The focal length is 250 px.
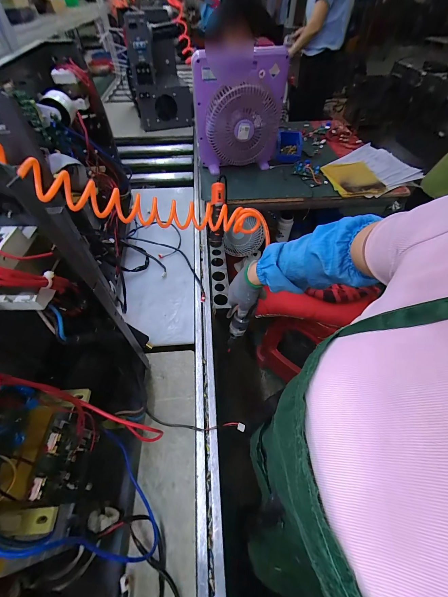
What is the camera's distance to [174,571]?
36.2 centimetres

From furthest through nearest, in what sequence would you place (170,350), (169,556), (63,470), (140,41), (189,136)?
1. (189,136)
2. (140,41)
3. (170,350)
4. (169,556)
5. (63,470)

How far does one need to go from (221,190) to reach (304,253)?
44.2cm

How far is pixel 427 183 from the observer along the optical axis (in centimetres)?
111.4

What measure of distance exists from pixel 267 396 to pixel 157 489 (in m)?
0.887

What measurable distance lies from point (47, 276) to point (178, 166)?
3.553 feet

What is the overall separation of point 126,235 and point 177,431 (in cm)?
56.9

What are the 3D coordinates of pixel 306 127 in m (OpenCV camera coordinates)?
(0.407, -0.843, 1.220)

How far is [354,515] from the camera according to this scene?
0.570 ft

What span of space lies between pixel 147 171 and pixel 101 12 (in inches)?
52.78

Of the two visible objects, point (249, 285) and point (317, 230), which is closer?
point (317, 230)

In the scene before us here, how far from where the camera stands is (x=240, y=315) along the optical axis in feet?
1.910

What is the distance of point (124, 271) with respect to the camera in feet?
2.264

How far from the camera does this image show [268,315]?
0.907 metres

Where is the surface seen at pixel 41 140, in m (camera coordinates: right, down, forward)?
(-0.358, -0.310, 0.486)

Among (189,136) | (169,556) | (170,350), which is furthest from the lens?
(189,136)

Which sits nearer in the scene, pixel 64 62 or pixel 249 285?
pixel 249 285

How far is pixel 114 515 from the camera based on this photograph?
36.9 cm

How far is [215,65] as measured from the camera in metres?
0.719

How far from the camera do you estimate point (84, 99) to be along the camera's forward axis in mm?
632

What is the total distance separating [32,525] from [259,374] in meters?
1.090

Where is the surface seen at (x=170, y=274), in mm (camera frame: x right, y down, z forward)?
(-154, -70, 710)
